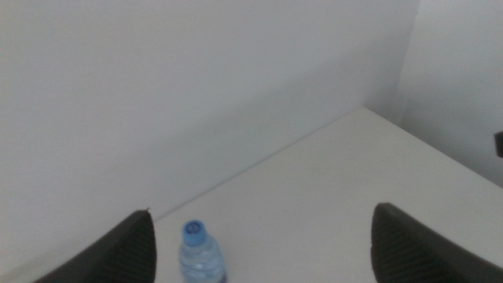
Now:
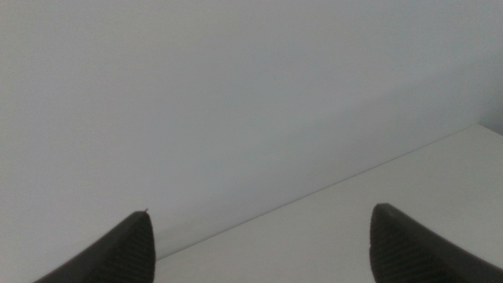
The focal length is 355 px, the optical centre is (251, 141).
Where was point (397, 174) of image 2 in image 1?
[290, 164]
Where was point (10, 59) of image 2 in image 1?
out of view
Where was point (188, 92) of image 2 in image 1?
[57, 101]
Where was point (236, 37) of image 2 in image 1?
[114, 37]
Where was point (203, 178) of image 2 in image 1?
[87, 192]
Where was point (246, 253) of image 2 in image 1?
hidden
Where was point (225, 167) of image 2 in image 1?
[112, 178]
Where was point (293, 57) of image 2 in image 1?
[183, 57]
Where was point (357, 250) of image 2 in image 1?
[257, 246]
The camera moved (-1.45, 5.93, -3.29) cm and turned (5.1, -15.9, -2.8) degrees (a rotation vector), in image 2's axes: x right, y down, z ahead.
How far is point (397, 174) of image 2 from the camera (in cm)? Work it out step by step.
Match in image 1: (290, 164)
Lens distortion: small
Corrected for the turn = (290, 164) rotated by (-5.1, 15.9, 2.8) degrees = (395, 204)
Parallax in y = 204 − 174 = 30 px
Pixels from centre = 204 − 141 = 63 px
Depth = (focal length × move down − pixels from centre × move ahead) / parallax = (355 × 5.93 − 63 × (-3.29)) / 30 = (2105.15 − (-207.27)) / 30 = 2312.42 / 30 = 77.1 cm
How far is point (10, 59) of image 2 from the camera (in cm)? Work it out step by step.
Match in image 1: out of view, so can't triangulate
Depth ≈ 43.5 cm
